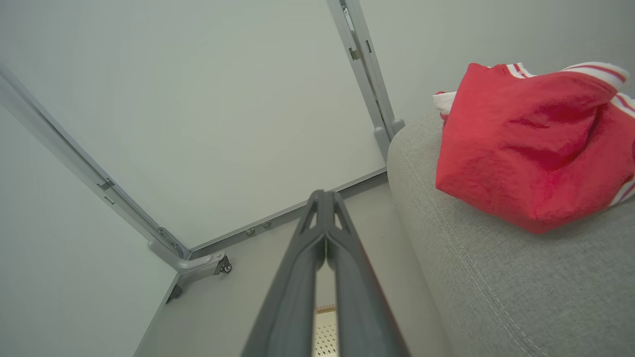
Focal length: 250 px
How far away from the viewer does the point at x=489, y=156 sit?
0.217 metres.
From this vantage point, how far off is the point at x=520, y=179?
0.204 metres.
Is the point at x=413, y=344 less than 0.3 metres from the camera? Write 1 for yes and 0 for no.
0
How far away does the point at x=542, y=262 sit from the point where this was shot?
0.197 metres.
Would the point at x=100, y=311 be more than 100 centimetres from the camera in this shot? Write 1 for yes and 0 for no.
0
